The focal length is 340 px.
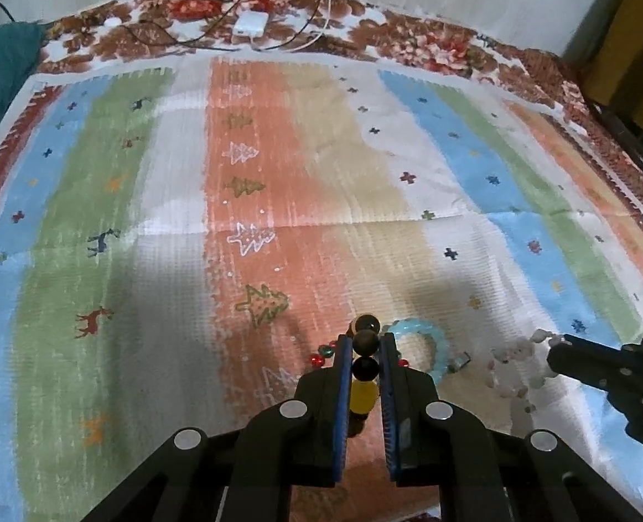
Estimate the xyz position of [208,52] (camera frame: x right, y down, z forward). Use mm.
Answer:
(-225, -388, 530)

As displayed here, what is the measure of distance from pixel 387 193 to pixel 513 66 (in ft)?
2.80

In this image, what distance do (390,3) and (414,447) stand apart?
3.576 ft

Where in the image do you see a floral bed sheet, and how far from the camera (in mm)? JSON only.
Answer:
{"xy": [414, 42], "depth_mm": 727}

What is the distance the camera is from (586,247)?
40.0cm

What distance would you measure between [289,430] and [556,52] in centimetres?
152.9

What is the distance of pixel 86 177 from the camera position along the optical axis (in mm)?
311

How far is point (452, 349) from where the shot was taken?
0.27 m

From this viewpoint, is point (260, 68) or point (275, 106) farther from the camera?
point (260, 68)

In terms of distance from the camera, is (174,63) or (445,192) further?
(174,63)

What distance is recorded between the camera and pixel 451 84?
66.2 cm

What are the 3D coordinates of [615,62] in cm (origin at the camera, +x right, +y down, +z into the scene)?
(98.5, -70.9, 68.8)

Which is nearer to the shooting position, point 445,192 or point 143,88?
point 445,192

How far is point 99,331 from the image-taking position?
8.65 inches

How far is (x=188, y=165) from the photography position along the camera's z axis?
0.35 metres

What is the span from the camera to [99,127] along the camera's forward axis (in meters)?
0.37

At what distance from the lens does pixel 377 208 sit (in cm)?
35.7

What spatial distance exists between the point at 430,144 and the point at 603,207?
40.3 centimetres

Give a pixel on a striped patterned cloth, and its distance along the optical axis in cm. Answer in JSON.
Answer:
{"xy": [303, 208], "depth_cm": 33.6}
